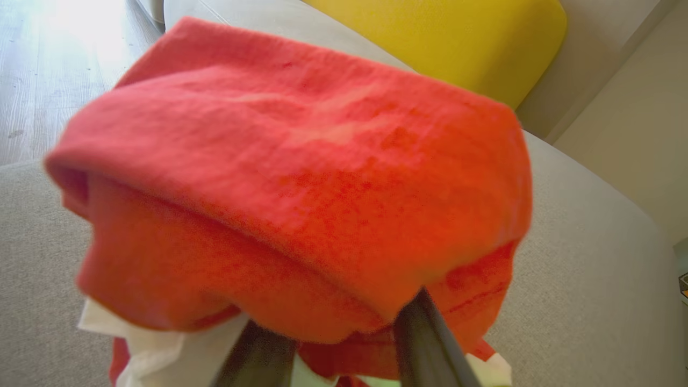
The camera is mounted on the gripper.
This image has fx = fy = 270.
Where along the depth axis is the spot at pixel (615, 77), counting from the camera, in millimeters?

roughly 634 mm

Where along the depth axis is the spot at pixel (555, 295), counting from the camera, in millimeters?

roughly 225 mm

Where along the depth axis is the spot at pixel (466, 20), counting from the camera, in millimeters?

roughly 645 mm

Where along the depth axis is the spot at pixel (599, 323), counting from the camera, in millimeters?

roughly 216 mm

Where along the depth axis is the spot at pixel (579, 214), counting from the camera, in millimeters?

roughly 342 mm

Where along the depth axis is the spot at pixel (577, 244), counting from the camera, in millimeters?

roughly 291 mm

